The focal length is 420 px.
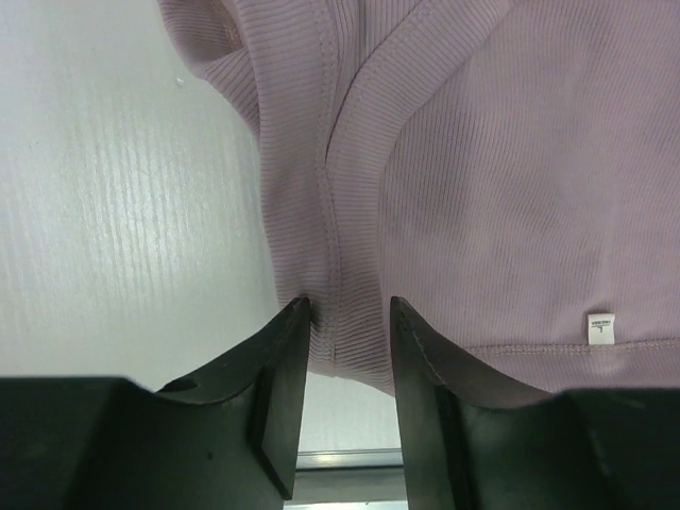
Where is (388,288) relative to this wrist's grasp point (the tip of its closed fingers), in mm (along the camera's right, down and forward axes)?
(17, -5, 28)

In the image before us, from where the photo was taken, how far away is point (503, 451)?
0.042m

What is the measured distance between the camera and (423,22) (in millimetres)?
122

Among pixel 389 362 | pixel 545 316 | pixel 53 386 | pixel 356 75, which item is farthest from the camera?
pixel 545 316

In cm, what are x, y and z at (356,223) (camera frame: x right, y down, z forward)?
(0.4, -1.1, 14.9)

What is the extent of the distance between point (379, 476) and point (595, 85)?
198 mm

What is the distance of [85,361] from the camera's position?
0.184m

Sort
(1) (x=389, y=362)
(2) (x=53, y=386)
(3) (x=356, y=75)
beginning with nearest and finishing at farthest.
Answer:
(2) (x=53, y=386) < (3) (x=356, y=75) < (1) (x=389, y=362)

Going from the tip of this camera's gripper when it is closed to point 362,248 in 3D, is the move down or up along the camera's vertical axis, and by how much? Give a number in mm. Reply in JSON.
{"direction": "up", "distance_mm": 22}

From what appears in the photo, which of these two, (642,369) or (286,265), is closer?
(286,265)

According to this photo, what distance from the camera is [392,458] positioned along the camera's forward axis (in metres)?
0.203

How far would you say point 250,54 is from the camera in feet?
0.357

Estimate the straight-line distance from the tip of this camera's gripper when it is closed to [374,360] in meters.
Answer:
0.023

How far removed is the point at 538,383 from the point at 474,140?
0.112 m

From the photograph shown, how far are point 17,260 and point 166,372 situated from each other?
77 millimetres

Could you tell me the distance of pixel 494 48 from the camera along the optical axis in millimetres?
143

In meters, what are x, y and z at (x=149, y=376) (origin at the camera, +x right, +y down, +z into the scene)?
(-0.089, 0.055, 0.186)

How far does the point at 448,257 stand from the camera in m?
0.174

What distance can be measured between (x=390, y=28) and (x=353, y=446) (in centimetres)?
17.7

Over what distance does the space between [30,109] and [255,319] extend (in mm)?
118

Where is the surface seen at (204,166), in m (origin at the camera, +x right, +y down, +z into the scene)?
(-0.056, -0.035, 0.163)

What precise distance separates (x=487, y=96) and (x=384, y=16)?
51 mm

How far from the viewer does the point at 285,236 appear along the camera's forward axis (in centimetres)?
14.1

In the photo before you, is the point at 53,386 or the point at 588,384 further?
the point at 588,384

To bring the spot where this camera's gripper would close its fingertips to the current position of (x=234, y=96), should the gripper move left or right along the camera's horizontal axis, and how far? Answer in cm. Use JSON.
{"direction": "left", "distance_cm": 3.2}

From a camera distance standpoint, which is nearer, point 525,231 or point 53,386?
point 53,386

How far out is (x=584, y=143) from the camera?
16.4cm
